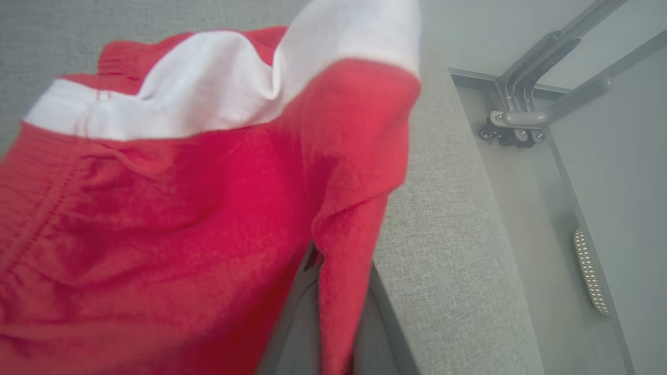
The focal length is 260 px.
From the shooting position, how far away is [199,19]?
0.163m

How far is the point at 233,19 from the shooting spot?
0.173 meters

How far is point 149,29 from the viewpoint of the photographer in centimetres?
14.8
